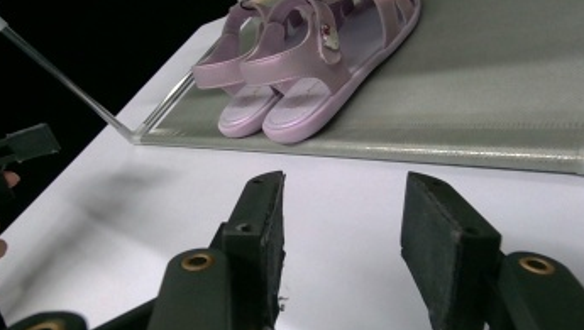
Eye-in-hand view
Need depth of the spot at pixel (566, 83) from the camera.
16.9 cm

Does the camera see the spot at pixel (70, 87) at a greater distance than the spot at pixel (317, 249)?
yes

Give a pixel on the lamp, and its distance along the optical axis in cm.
lamp not visible

